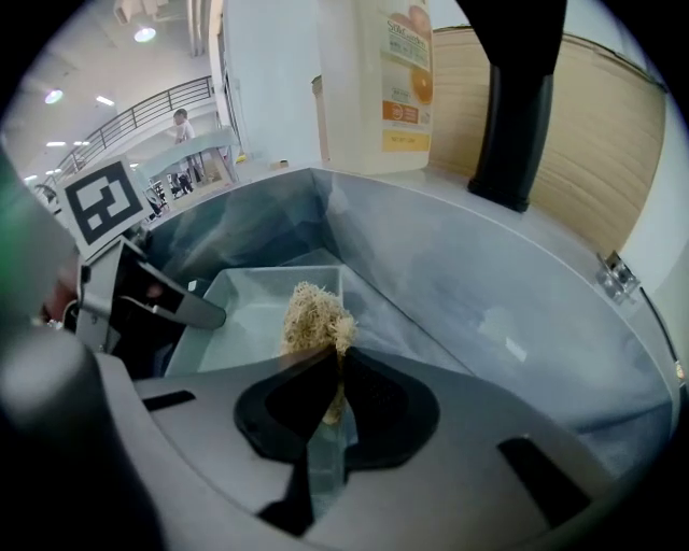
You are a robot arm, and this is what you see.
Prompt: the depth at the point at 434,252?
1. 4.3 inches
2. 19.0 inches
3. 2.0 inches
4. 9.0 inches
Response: 1

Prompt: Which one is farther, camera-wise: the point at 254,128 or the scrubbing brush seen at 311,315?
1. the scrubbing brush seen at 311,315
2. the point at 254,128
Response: 2

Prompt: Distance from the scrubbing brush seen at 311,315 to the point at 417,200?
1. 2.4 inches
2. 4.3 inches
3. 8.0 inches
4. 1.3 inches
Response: 2

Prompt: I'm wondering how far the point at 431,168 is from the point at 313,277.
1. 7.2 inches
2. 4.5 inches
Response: 1

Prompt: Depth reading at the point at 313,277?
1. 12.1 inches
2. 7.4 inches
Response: 2

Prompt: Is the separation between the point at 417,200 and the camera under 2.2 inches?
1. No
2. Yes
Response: 1

